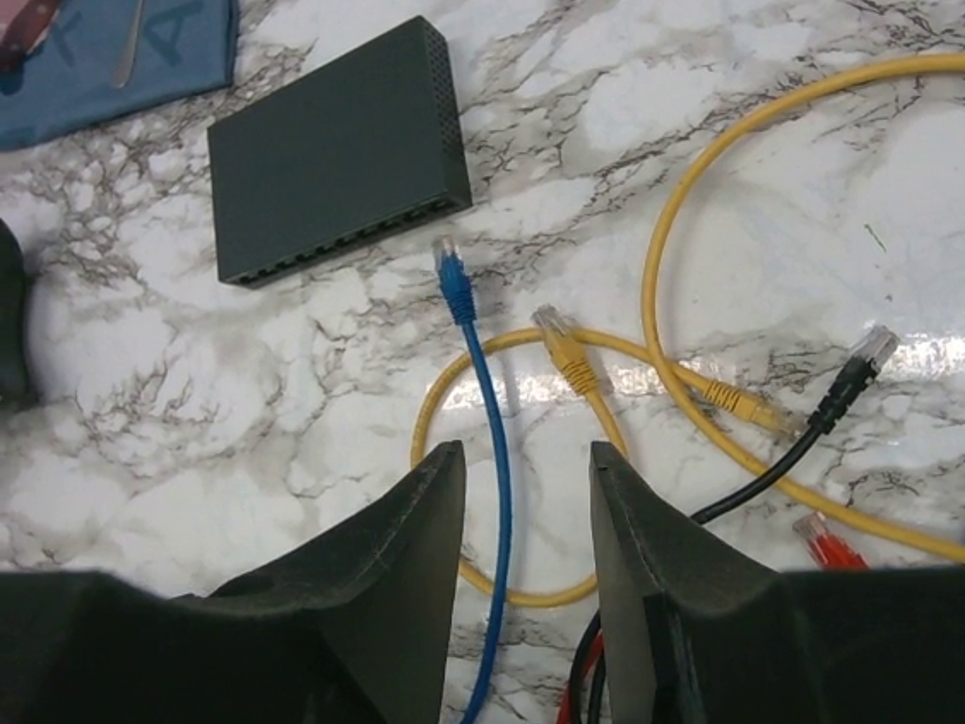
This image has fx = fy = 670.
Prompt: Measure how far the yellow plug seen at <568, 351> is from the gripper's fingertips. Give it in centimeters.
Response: 15.9 centimeters

